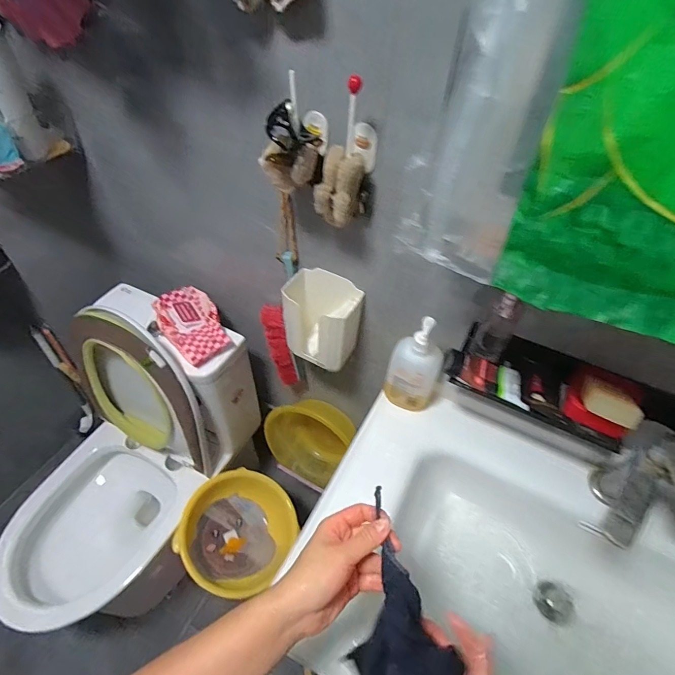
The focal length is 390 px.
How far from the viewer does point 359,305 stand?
710mm

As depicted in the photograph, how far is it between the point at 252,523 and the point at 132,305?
25.90 inches

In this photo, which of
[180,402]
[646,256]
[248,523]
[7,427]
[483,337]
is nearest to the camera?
[646,256]

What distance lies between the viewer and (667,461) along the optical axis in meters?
0.516

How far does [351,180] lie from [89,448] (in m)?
1.003

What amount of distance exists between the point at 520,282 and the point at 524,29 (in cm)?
19.6

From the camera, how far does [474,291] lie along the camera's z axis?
2.213 feet

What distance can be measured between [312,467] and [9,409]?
0.950 metres

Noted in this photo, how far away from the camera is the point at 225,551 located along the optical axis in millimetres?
1005

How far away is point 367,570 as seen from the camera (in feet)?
1.204

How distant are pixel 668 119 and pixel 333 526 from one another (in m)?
0.418

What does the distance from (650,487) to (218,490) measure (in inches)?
36.39

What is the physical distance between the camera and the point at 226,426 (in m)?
1.006

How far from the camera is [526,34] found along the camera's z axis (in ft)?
0.878

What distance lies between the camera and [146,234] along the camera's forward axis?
108.9 cm

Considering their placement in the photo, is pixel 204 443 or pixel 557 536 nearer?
pixel 557 536

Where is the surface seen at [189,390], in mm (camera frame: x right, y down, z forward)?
(-325, 115, 855)

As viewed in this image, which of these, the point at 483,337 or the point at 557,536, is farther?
the point at 557,536

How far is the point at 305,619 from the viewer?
1.062 ft

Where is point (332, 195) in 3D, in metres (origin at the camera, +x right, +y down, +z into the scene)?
(-0.007, -0.196, 0.540)

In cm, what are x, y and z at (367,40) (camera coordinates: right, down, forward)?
(3.5, -34.6, 45.6)

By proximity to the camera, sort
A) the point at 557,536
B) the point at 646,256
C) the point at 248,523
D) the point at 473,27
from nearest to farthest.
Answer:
1. the point at 473,27
2. the point at 646,256
3. the point at 557,536
4. the point at 248,523

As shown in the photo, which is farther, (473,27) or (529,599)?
(529,599)
